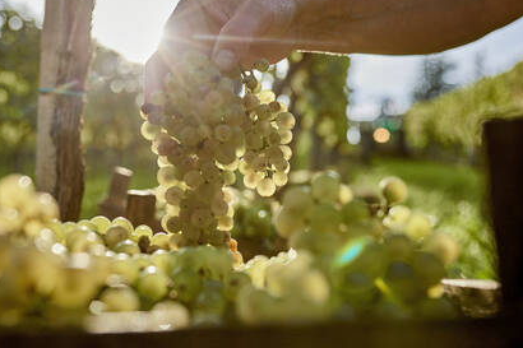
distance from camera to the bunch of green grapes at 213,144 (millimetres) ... 552
